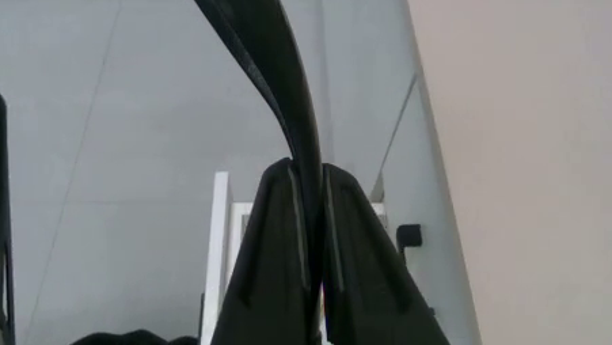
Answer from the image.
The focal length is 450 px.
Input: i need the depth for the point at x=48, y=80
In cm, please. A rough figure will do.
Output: Around 143 cm.
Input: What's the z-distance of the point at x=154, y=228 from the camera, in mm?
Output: It's 1150 mm away.
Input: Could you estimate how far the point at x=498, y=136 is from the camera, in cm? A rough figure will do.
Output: It's about 35 cm away.
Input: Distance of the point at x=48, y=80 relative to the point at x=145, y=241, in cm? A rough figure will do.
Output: Estimated: 72 cm.
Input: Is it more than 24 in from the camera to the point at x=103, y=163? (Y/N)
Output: Y
